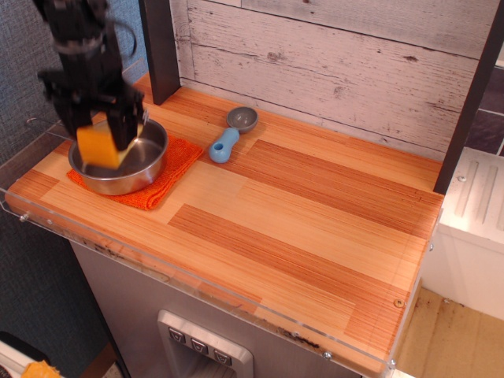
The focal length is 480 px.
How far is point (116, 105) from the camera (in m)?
0.418
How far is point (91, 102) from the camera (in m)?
0.429
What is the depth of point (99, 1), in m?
0.376
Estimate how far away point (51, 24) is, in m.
0.367
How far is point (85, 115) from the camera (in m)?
0.463
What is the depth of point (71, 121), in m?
0.444
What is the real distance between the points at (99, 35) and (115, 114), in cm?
6.6
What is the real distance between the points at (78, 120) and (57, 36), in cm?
9.7
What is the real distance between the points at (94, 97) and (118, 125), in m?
0.039
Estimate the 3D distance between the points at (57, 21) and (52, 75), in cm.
7.2
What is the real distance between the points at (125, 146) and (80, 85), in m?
0.067
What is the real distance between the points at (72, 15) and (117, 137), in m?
0.113
